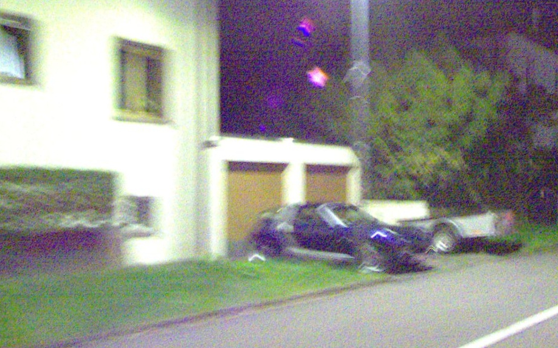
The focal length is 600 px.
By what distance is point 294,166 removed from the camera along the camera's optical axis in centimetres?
1453

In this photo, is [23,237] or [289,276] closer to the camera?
[23,237]

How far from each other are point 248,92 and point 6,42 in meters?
11.4

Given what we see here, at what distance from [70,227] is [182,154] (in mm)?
3953

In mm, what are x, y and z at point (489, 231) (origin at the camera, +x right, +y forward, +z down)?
(4382, 13075, 1178)

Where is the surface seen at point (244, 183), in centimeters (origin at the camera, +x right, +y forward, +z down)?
(-81, 1347, 21)

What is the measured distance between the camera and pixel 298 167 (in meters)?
14.5

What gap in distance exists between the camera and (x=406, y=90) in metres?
15.6

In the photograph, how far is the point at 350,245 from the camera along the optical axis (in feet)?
34.2

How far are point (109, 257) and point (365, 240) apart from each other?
4.18 meters

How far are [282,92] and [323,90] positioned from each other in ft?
7.87

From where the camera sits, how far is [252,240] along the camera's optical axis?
38.6 ft

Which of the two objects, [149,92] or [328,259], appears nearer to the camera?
[328,259]

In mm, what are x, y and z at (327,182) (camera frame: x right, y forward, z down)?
(1226, 15926, 222)

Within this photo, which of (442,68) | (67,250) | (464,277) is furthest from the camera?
(442,68)

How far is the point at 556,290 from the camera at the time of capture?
28.4 ft

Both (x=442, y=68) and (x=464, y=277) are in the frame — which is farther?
(x=442, y=68)

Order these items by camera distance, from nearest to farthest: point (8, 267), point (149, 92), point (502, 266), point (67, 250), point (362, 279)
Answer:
point (8, 267), point (67, 250), point (362, 279), point (502, 266), point (149, 92)

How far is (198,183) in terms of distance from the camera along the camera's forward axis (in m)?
12.1

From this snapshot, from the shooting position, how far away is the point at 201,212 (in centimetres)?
1211

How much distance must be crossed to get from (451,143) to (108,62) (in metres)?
9.11

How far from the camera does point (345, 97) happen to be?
648 inches

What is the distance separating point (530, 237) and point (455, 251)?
2.58 meters
